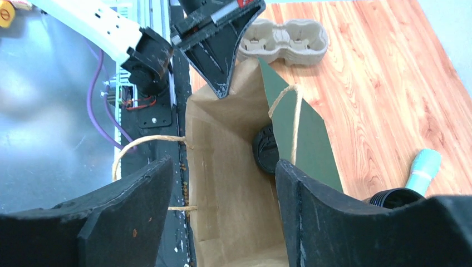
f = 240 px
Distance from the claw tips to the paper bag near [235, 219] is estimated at 21 cm.
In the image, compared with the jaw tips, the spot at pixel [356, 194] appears lower.
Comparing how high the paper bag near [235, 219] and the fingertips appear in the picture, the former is lower.
